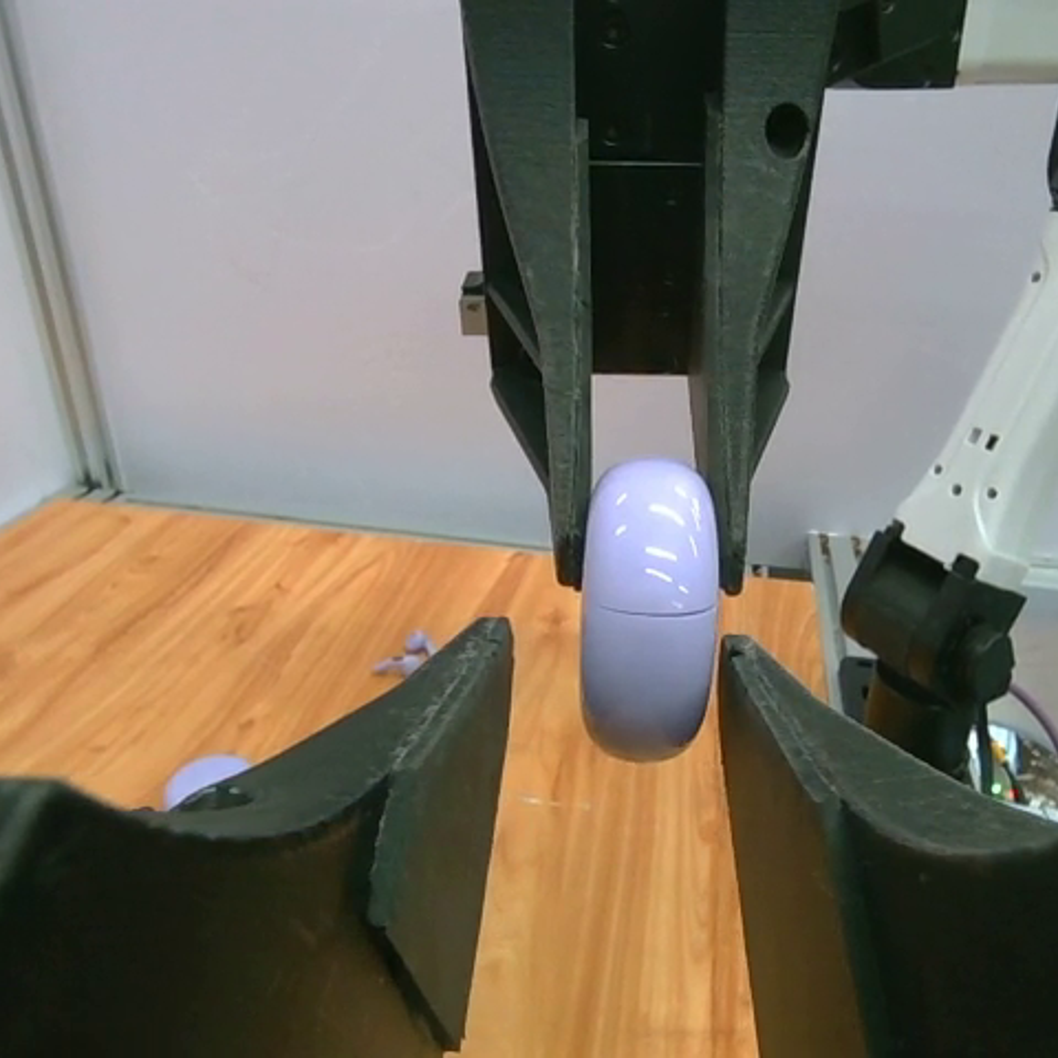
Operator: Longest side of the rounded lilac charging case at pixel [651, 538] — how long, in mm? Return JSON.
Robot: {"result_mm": 45}
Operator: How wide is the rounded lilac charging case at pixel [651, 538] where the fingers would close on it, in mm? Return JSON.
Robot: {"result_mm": 19}
